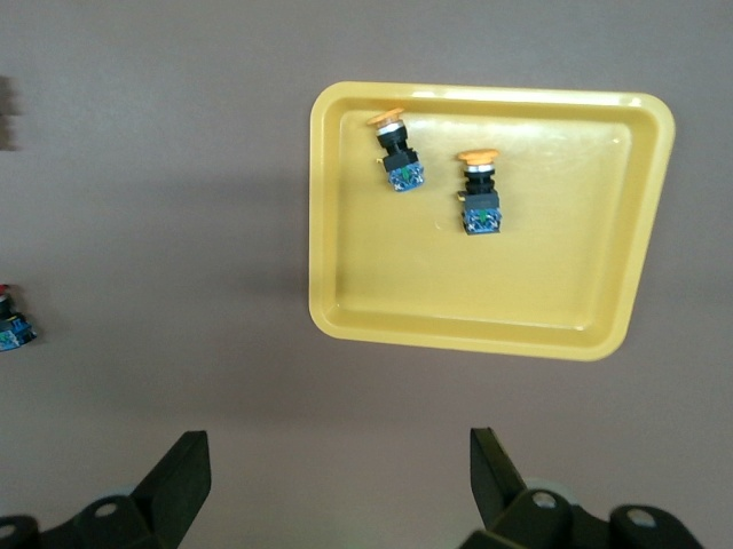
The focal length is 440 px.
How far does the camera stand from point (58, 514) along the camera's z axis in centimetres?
65.9

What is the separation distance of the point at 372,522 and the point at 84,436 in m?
0.416

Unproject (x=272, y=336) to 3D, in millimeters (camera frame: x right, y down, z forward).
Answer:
(-116, 72, 528)

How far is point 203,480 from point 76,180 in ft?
1.592

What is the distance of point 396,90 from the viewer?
411 millimetres

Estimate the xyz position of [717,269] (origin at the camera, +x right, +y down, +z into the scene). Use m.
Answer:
(0.353, -0.007, 0.444)

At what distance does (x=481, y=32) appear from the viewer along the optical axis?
16.10 inches

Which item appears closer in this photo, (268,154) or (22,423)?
(268,154)

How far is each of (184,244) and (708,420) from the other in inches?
24.58

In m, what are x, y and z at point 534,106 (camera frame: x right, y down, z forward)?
(0.153, -0.157, 0.408)

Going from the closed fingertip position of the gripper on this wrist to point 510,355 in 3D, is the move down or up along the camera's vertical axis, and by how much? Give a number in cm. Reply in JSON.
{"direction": "down", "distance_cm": 2.9}

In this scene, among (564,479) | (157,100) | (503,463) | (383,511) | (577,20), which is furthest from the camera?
(383,511)

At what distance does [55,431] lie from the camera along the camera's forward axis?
0.614 m

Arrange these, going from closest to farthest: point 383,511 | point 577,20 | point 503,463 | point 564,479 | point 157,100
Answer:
point 503,463 < point 577,20 < point 157,100 < point 564,479 < point 383,511

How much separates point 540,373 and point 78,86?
1.951 feet

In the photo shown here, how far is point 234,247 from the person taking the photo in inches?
19.71

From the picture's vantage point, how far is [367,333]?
1.588ft

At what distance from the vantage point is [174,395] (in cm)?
57.0

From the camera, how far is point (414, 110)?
1.419 feet

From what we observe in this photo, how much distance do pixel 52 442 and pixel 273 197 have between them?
491mm

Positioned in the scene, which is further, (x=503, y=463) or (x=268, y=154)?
(x=268, y=154)

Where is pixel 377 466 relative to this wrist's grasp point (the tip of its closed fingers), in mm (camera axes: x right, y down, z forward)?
(21, 183, 400)

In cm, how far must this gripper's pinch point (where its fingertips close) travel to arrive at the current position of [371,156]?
34.4

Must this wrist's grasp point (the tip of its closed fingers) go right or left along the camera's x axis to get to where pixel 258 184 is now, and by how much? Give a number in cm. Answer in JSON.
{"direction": "left", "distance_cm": 10.8}

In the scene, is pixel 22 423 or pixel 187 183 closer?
pixel 187 183

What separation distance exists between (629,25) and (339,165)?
293 millimetres

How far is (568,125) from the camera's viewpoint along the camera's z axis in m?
0.423
